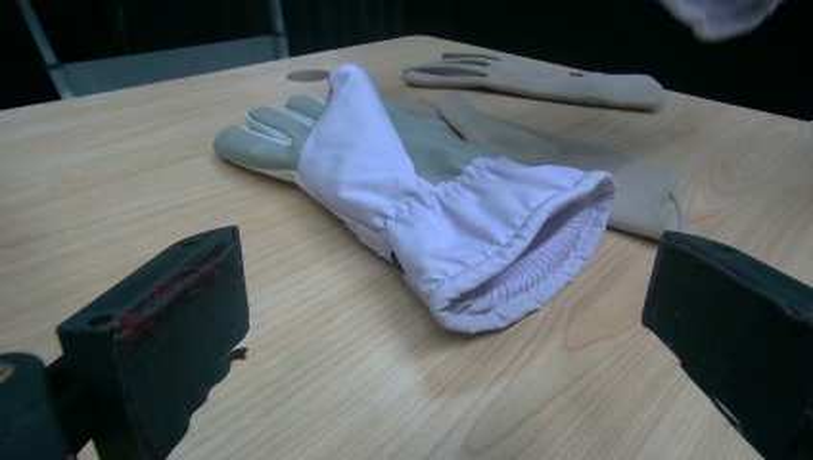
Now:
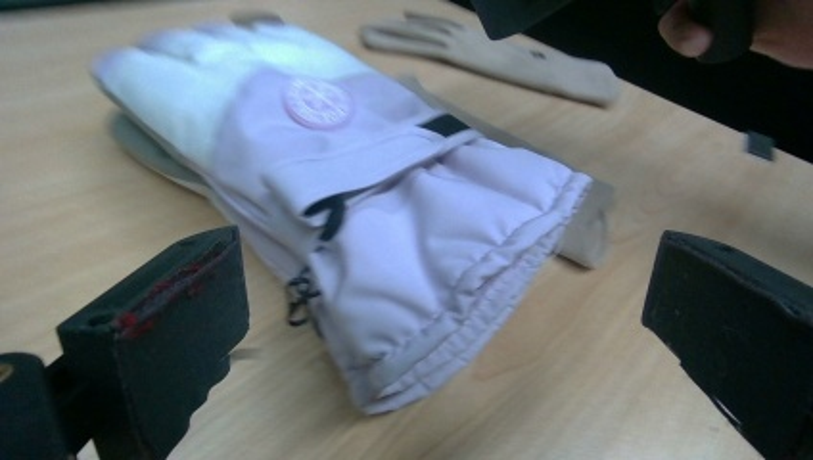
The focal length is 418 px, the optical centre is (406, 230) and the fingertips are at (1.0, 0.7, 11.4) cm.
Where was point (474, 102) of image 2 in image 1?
[521, 118]
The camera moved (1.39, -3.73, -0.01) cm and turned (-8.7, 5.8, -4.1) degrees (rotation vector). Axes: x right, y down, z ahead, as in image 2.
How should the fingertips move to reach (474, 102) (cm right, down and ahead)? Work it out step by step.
In image 1: (521, 118)
Lens distortion: small
Corrected for the turn = (521, 118) rotated by (8.7, -5.8, 4.1) degrees = (491, 58)
Parallax in y = 58 - 102 = -44 px
Pixels from centre = 58 - 230 = -172 px
Depth = (focal length · move down - pixels from centre · move ahead) / parallax = (418 · (-3.73) - (-172) · (-0.01)) / (-44) = (-1559.14 - 1.72) / (-44) = -1560.86 / (-44) = 35.5 cm
Right of the camera = (x - centre x) · depth / focal length = (474 - 406) · 35.5 / 418 = 5.8 cm
Down from the camera = (y - centre y) · depth / focal length = (102 - 230) · 35.5 / 418 = -10.9 cm
From the fingertips = (right, down, depth) - fingertips = (5.8, -10.9, 35.5) - (1.0, 0.7, 11.4) = (4.8, -11.6, 24.1) cm
Would the fingertips close on that exact spot? no
